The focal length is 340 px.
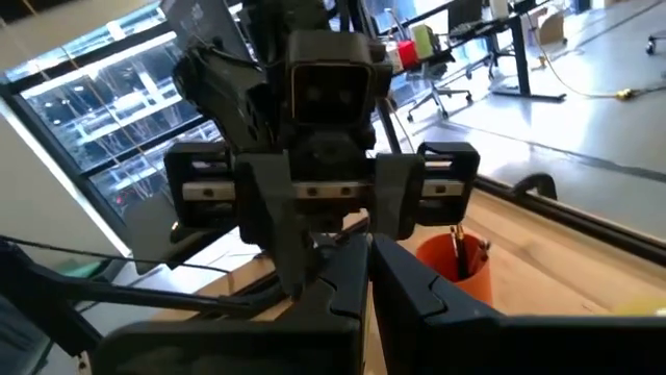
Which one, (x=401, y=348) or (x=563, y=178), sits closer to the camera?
(x=401, y=348)

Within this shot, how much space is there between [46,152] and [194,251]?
3.003 metres

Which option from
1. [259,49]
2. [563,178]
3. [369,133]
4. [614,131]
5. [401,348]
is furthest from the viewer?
[614,131]

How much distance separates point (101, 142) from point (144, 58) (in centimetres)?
86.2

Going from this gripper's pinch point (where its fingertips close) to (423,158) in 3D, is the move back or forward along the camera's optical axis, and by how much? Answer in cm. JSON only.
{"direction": "forward", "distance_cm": 8.3}

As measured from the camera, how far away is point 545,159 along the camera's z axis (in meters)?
2.165

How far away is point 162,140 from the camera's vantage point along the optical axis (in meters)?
3.272

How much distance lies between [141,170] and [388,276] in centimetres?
374.3

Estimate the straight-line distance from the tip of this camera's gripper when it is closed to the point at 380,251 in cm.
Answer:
2.0

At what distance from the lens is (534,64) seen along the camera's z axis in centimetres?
353.0

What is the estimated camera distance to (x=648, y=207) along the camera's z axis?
5.071 feet

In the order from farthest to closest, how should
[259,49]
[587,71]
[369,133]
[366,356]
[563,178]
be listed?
[587,71] → [563,178] → [366,356] → [259,49] → [369,133]

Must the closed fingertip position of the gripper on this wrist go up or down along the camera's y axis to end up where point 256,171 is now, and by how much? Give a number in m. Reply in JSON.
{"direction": "up", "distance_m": 0.026}

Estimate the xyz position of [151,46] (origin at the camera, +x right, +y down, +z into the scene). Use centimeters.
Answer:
(-170.3, -126.8, 302.0)

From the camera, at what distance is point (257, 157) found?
177 millimetres

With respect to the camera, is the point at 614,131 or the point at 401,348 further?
the point at 614,131

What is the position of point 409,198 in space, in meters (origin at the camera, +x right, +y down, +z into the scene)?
(0.040, 0.007, 0.194)

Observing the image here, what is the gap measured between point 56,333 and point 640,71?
12.335ft

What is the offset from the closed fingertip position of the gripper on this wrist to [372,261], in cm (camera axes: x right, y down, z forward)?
(-0.2, 0.1, -2.3)

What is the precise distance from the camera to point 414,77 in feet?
11.783

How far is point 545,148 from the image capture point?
2.279 m

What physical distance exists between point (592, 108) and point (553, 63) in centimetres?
128.1

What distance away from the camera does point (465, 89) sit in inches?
142.40

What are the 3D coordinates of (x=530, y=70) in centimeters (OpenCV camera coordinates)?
(195.7, -119.8, 344.5)

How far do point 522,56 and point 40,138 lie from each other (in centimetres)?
421.5

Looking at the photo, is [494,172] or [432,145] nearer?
[432,145]

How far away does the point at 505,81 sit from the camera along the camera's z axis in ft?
11.444
